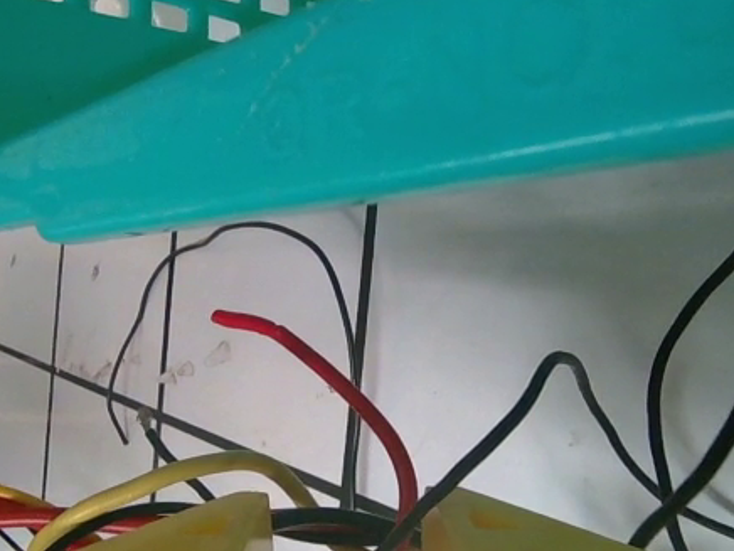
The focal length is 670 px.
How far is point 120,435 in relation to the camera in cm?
26.9

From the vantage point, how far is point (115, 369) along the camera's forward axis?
0.270 meters

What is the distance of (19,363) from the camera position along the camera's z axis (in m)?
0.349

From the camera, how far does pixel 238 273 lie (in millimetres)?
225

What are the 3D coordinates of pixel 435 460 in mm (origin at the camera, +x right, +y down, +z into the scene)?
(17, 47, 169)

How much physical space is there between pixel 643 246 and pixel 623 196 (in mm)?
11

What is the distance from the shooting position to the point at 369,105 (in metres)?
0.050

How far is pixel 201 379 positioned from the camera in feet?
0.776

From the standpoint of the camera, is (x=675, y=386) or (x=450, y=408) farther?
(x=450, y=408)

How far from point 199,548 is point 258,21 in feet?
0.426

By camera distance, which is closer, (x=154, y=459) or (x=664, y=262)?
(x=664, y=262)

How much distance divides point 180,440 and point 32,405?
0.452ft

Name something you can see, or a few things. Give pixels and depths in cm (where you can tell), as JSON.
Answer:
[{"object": "cables", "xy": [366, 543]}, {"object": "teal basket", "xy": [468, 54], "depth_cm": 4.4}]

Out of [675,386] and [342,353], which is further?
[342,353]

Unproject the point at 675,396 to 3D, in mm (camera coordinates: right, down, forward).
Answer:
(60, 24, 132)

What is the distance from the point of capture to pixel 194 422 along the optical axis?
23.9 centimetres

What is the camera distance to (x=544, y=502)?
149 mm
